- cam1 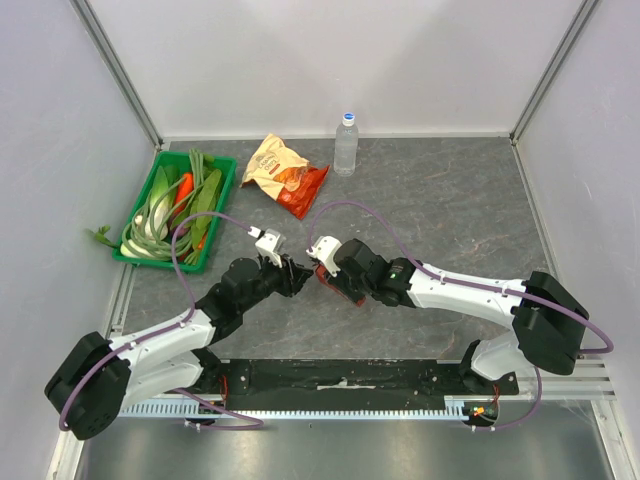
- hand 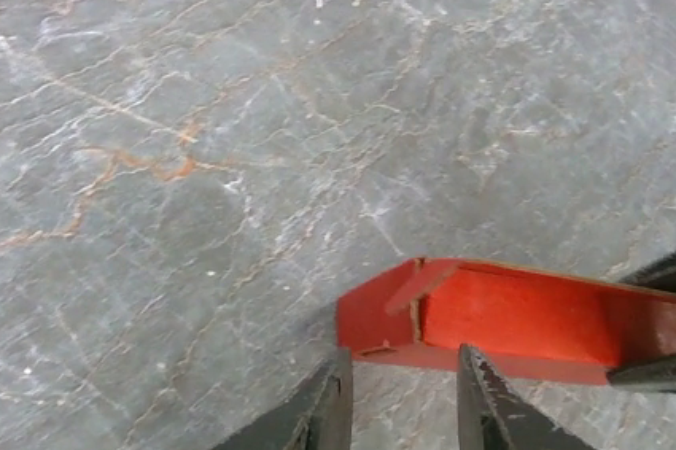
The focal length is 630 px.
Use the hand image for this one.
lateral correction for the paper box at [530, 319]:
right by 38 millimetres
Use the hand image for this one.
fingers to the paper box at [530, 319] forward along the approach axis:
32 millimetres
